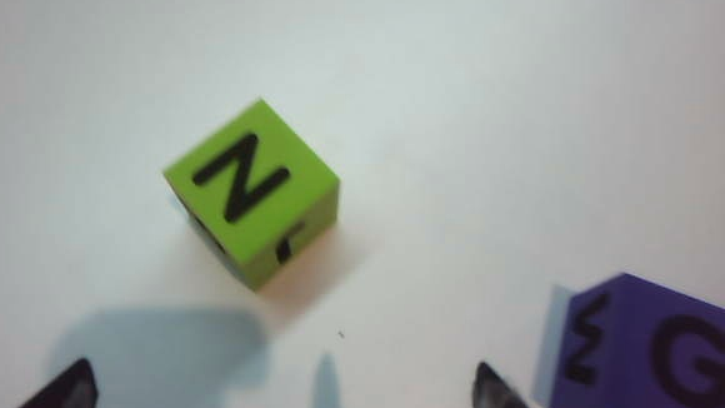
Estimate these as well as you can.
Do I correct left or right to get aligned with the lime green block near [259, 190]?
left
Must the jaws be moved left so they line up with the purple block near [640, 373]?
no
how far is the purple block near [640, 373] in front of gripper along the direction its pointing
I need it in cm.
about 7.0 centimetres
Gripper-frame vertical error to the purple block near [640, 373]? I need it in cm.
8.0 centimetres down
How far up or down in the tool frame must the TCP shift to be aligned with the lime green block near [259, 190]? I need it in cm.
3.8 centimetres down
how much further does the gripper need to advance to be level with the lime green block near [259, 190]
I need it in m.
about 0.118 metres
